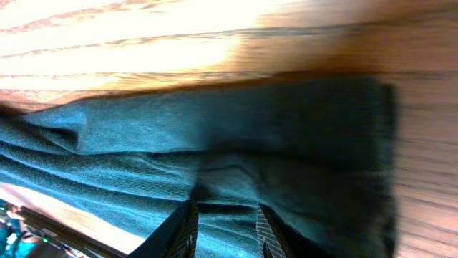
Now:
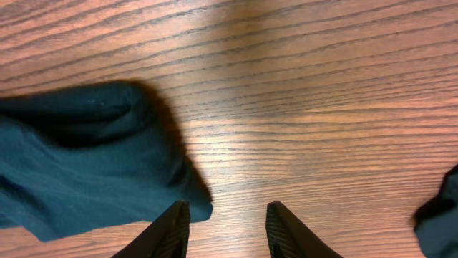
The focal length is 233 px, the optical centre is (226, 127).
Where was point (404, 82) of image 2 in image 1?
out of view
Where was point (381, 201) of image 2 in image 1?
out of view
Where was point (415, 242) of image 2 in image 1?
out of view
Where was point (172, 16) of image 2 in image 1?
out of view
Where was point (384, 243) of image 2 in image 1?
out of view
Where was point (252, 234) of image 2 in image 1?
out of view
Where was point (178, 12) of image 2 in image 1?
out of view
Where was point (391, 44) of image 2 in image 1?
out of view
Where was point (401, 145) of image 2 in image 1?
out of view
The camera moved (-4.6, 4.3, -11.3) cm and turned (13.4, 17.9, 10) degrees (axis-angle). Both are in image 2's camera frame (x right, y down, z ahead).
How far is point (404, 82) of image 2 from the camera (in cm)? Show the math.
In image 1: out of view, so can't triangulate
Depth ≈ 17.2 cm
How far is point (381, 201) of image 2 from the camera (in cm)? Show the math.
In image 1: out of view, so can't triangulate
Depth ≈ 23.9 cm
